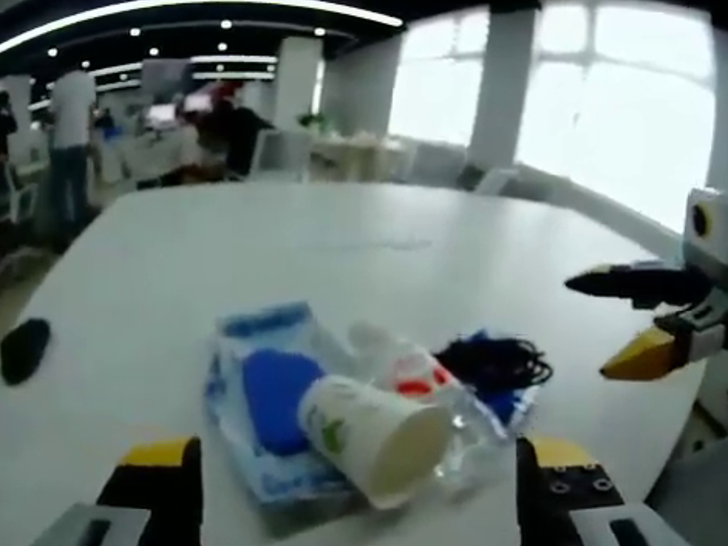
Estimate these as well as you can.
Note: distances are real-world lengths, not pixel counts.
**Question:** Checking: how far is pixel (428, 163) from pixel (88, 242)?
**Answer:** 2.43m

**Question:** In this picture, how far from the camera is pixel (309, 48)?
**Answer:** 4.58m

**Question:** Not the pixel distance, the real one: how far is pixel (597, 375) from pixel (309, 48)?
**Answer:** 5.92m

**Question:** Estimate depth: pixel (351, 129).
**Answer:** 5.18m

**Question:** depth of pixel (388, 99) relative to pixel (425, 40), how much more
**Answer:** 0.87m

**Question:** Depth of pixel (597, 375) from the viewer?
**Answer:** 0.34m

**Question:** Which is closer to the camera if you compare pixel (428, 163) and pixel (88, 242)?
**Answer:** pixel (88, 242)

